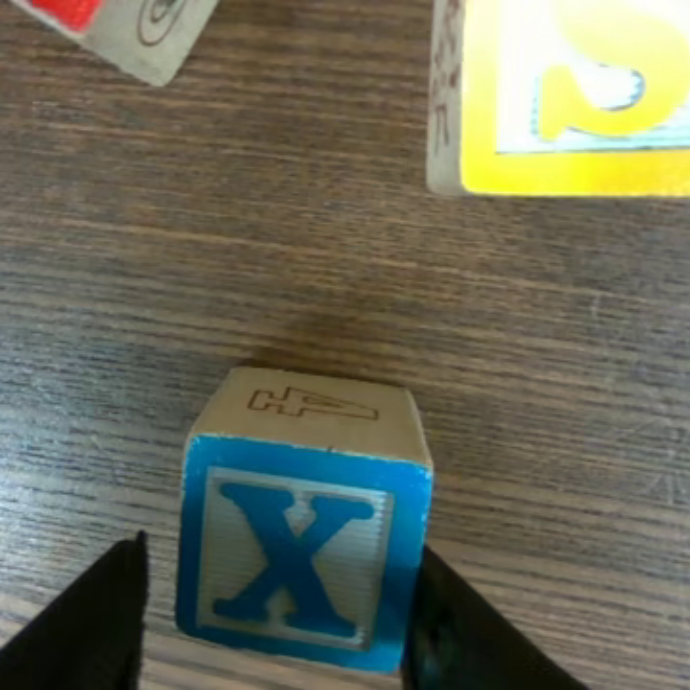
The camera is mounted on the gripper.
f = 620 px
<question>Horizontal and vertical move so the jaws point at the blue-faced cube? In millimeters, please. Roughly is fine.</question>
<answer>Shift it 5 millimetres right and 20 millimetres up.</answer>
